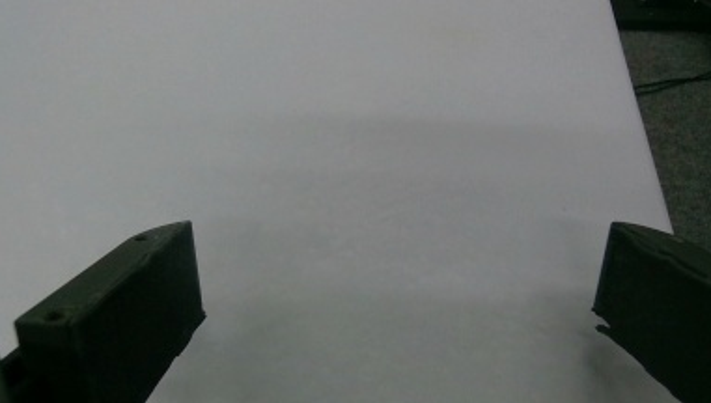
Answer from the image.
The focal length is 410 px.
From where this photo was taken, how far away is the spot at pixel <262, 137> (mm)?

163 mm.

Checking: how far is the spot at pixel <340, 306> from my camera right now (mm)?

132 mm.

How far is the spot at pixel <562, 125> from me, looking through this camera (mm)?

154 mm.

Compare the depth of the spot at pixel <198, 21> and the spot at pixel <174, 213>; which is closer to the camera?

The spot at pixel <174, 213>.

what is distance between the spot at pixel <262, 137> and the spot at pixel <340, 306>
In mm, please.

75 mm.

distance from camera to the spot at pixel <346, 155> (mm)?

156 mm.

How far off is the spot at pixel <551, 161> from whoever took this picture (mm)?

148 mm.

